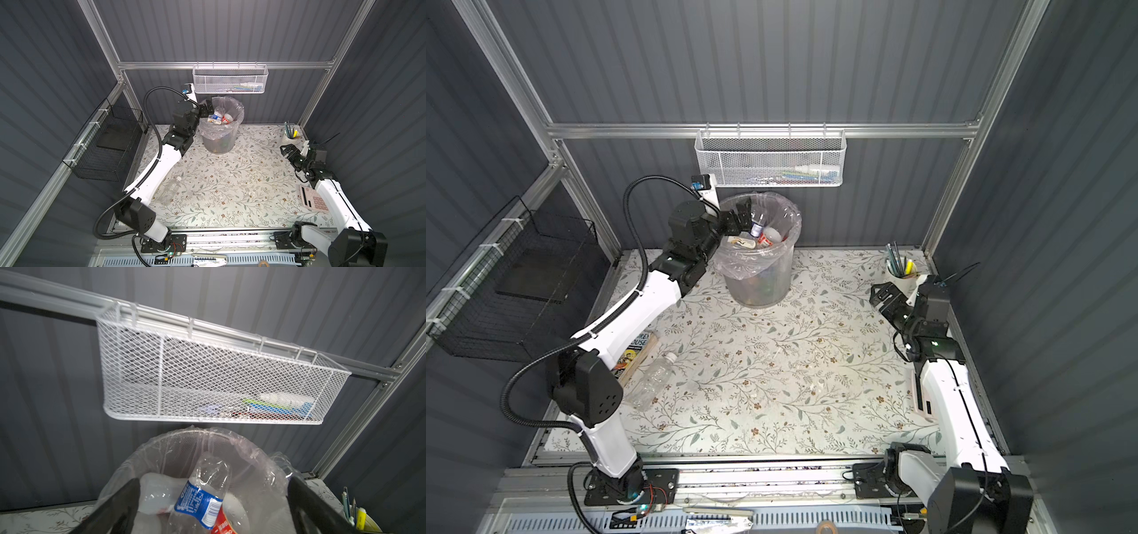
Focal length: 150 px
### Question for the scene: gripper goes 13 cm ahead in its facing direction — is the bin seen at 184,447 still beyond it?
Yes

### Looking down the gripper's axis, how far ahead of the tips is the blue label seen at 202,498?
Roughly 6.5 cm

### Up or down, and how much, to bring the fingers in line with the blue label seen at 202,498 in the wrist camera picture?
Down: 11.4 cm

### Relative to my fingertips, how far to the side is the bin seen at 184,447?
Left: 5.5 cm

